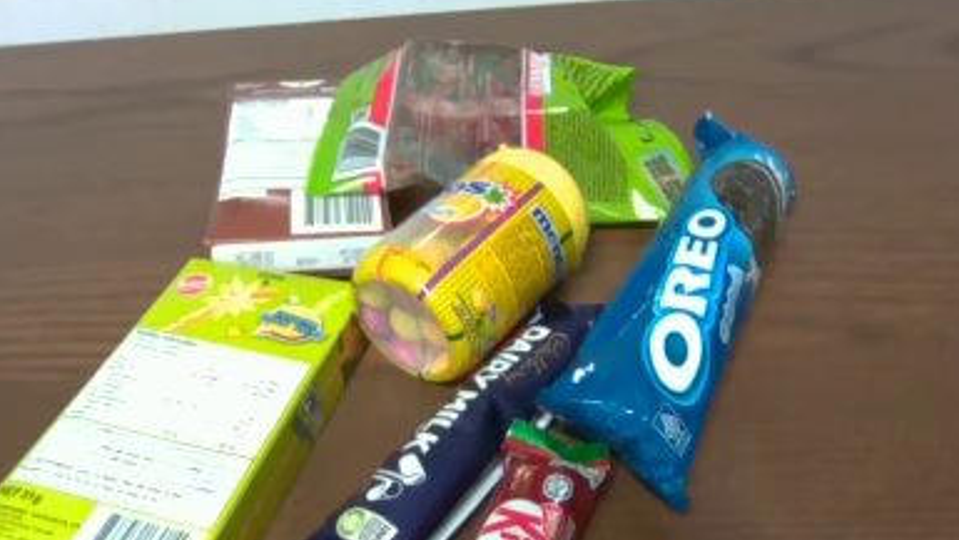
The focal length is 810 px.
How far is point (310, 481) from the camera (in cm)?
28.3
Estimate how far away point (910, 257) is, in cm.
34.4
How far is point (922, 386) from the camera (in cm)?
29.3
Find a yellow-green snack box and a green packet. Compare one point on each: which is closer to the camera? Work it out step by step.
Yellow-green snack box: at (110, 536), depth: about 23.9 cm
Green packet: at (449, 100), depth: about 39.5 cm
Comparison: 23.9 < 39.5
Answer: yellow-green snack box
